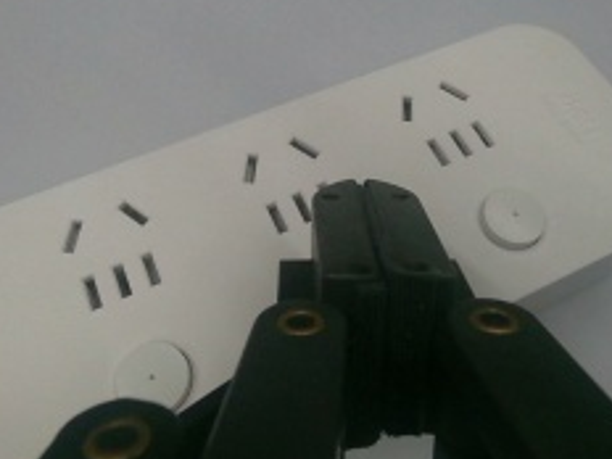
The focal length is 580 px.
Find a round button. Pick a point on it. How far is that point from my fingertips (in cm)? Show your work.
Where the fingertips would meet: pixel (342, 225), depth ~ 11.2 cm
Round button: pixel (510, 217), depth ~ 12.9 cm
Forward = object depth - fingertip depth = 12.9 - 11.2 = 1.7 cm
Right of the fingertips ~ 3.9 cm
Down from the fingertips ~ -0.1 cm
Distance = sqrt(forward**2 + right**2 + down**2) = sqrt(1.7**2 + 3.9**2 + (-0.1)**2) = 4.3 cm
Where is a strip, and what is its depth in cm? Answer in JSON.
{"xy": [175, 273], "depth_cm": 12.2}
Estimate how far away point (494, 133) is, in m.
0.141
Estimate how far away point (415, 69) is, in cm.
15.0
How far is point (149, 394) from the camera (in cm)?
11.0
